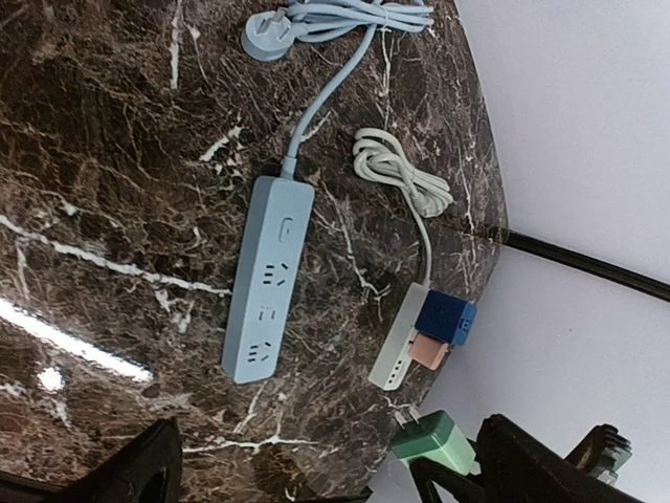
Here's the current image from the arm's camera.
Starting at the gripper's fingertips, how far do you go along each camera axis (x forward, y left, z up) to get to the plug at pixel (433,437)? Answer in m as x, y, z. (0.098, -0.062, -0.057)
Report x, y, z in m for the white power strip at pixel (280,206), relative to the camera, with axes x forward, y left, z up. (0.264, 0.034, 0.034)
